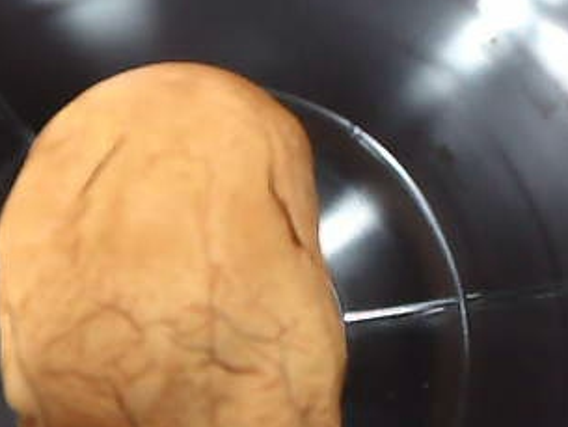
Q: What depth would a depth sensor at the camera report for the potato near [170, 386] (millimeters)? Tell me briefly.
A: 92 mm.
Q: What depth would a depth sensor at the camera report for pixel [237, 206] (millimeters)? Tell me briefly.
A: 100 mm.
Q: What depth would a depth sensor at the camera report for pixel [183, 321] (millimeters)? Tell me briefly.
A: 93 mm.
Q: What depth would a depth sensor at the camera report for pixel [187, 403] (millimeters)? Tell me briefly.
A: 92 mm.
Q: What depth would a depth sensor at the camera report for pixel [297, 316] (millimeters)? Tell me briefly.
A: 98 mm.
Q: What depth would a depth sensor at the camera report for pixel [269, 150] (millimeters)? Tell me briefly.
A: 107 mm.
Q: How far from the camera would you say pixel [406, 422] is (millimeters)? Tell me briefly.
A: I'd estimate 198 mm.
